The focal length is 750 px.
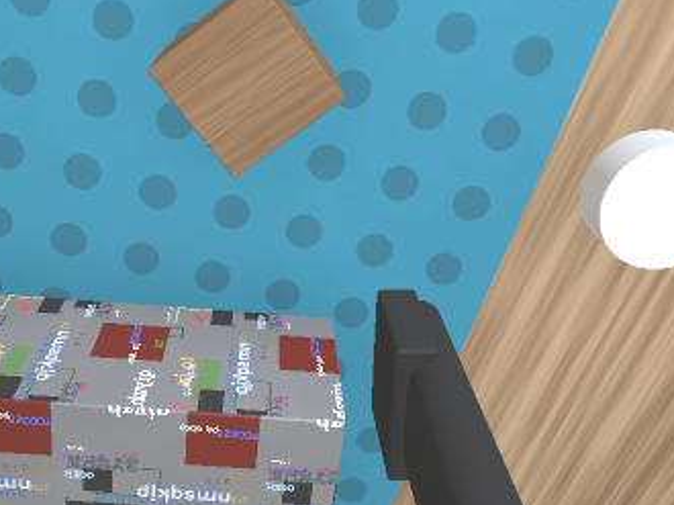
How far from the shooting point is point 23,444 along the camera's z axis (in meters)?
0.302

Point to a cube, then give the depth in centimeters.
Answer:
(248, 76), 27.6 centimeters

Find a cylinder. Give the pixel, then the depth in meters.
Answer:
(658, 199), 0.343 meters

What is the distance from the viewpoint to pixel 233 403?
309 millimetres

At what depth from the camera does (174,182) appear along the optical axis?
347mm

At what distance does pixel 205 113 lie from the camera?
0.922 ft

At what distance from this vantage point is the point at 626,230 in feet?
1.143

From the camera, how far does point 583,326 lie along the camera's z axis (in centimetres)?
39.7

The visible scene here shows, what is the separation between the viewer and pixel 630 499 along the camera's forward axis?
448mm
